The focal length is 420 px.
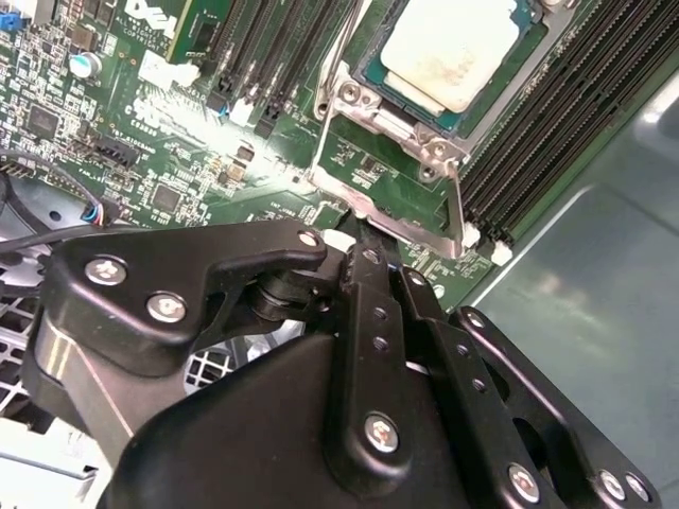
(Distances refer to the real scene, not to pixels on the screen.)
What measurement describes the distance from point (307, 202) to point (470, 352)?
0.125 meters

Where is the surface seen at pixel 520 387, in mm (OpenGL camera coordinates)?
(44, -33, -101)

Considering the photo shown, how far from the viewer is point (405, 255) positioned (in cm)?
21.9

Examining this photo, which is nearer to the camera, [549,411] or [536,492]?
[536,492]

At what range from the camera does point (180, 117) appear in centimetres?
18.0

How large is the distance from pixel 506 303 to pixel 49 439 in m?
0.213

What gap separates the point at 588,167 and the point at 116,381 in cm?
20.9

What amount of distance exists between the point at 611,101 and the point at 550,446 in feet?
0.512

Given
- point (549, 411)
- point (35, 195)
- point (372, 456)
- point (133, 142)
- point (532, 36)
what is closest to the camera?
point (372, 456)

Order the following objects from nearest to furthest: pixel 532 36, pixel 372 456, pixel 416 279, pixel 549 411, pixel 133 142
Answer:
1. pixel 372 456
2. pixel 549 411
3. pixel 416 279
4. pixel 532 36
5. pixel 133 142

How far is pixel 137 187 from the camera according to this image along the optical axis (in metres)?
0.196

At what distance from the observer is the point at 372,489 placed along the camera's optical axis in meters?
0.058

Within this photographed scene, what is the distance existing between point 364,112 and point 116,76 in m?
0.103

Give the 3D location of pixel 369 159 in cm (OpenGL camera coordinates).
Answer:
(1.5, 4.2, -19.2)

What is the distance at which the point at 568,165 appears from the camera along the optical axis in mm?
193

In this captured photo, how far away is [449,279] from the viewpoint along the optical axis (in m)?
0.228

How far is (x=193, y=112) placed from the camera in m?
0.180

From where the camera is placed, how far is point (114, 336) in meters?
0.064

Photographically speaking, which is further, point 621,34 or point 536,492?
point 621,34

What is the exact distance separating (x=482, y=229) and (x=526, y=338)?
5.4 cm

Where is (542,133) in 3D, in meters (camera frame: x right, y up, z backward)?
(0.091, 0.053, -0.185)

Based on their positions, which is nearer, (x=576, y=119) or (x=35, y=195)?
(x=576, y=119)

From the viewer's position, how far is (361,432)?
6.1 cm
